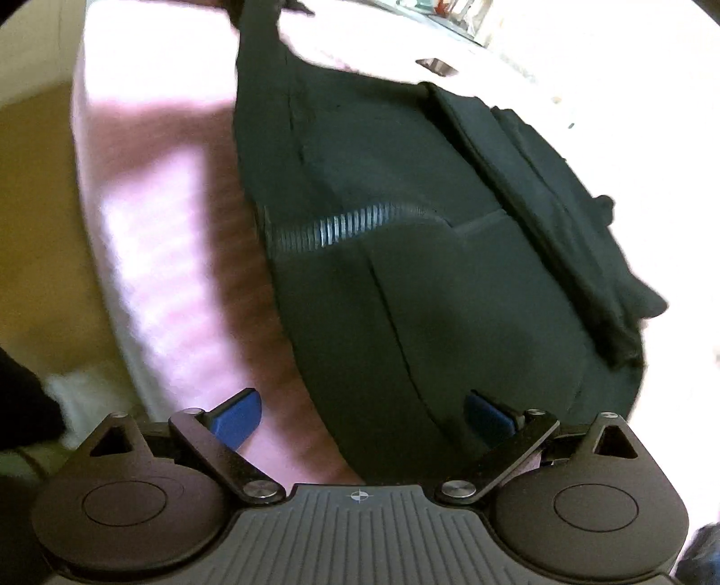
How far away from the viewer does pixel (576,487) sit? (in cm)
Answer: 5.1
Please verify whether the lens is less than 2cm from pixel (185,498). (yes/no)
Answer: no
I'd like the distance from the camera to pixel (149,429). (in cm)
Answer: 7.7
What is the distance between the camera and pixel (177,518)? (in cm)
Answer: 4.4
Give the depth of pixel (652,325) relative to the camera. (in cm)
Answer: 40.1
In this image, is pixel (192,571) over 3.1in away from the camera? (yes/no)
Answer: no
